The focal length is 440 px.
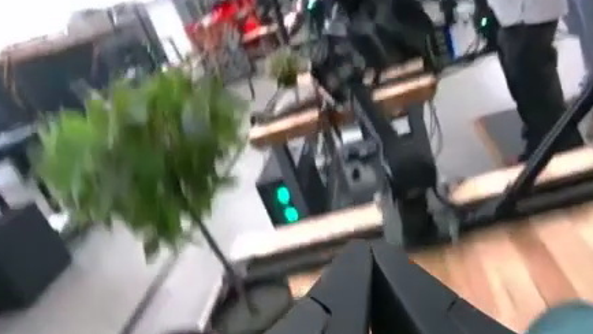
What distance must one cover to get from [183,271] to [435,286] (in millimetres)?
3058

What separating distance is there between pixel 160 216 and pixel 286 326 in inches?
16.28

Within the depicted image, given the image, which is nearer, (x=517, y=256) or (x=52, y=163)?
(x=52, y=163)

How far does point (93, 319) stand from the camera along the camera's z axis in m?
2.826

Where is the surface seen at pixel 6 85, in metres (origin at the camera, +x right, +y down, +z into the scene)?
(-2.429, -0.677, 3.955)

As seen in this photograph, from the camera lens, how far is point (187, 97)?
1.541 feet

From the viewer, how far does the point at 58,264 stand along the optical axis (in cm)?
352.3

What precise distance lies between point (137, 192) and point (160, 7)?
453.1 cm

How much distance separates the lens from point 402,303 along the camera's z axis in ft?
0.239

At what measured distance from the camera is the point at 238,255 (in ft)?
3.183

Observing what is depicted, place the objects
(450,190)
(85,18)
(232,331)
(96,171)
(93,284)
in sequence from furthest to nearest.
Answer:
(85,18), (93,284), (450,190), (232,331), (96,171)

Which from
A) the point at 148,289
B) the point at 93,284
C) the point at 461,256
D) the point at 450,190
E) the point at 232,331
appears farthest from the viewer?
the point at 93,284

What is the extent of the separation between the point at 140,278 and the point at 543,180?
287.0 centimetres

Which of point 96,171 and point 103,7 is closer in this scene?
point 96,171

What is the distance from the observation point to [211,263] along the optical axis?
2.920 m

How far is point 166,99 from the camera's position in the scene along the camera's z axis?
45.1 cm

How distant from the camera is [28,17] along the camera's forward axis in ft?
13.965

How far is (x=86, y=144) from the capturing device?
17.04 inches

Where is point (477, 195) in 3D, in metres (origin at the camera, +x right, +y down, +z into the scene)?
(0.341, 0.053, 0.803)

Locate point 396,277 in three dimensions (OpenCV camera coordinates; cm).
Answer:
(1.9, 2.1, 8.2)

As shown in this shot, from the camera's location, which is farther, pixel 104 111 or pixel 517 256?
pixel 517 256

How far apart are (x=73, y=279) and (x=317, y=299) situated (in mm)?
3921

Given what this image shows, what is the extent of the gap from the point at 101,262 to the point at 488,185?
3435 millimetres
